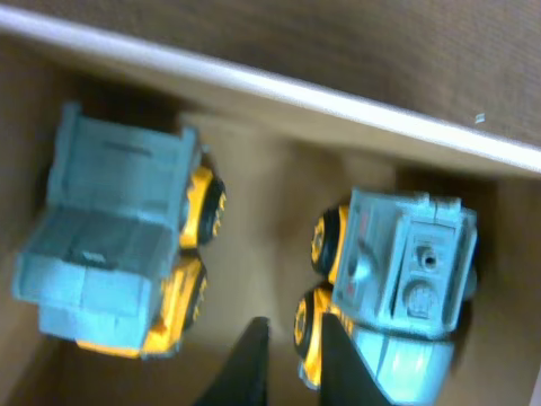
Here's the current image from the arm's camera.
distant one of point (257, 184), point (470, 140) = Point (257, 184)
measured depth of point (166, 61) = 93 millimeters
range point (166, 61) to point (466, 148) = 85 millimeters
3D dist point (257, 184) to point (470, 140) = 114 millimeters
